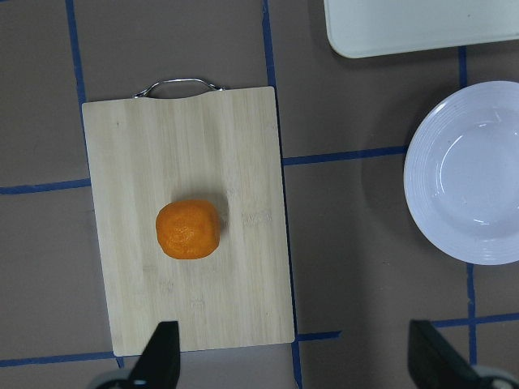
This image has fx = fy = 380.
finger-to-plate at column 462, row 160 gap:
40.9 centimetres
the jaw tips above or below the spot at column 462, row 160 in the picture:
below
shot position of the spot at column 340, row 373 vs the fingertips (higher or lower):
lower
